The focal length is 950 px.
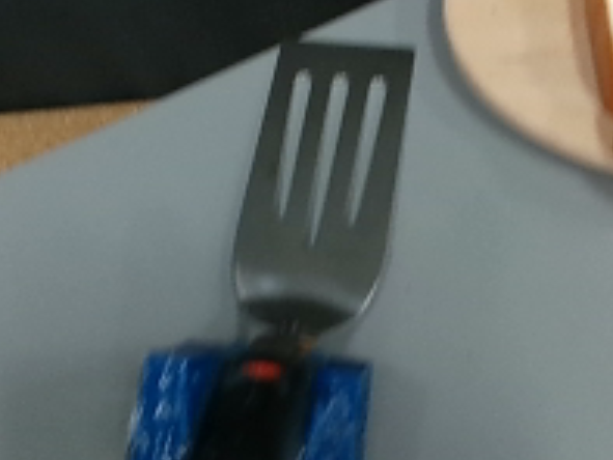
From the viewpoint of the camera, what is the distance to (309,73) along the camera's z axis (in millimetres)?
288

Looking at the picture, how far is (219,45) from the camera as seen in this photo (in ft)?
1.79

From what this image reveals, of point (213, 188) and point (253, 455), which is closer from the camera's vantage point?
point (253, 455)

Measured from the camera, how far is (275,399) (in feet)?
0.70

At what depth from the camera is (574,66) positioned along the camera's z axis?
262 millimetres

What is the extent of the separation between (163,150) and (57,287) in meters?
0.05

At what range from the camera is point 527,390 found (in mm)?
248

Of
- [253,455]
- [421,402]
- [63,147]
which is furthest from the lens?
[63,147]

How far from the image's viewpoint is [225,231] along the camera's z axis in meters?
0.27

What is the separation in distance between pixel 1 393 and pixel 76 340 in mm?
24

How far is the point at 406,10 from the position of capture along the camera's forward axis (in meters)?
0.29

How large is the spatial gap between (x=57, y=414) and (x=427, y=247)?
11.0cm

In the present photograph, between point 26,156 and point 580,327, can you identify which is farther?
point 26,156

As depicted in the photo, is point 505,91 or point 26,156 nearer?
point 505,91

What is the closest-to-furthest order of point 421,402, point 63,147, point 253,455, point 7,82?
point 253,455 < point 421,402 < point 63,147 < point 7,82

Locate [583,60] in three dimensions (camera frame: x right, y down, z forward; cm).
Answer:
(7.7, -4.7, 26.1)

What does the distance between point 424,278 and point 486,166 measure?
3.8 centimetres

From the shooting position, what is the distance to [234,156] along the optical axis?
28.2 cm

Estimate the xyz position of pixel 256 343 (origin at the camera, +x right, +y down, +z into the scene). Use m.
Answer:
(-0.012, 0.028, 0.233)

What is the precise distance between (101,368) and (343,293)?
0.227ft

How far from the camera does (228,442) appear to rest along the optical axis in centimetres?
20.7

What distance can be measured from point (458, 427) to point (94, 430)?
3.78 inches

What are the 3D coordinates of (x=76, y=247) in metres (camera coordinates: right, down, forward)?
(-0.066, 0.005, 0.278)
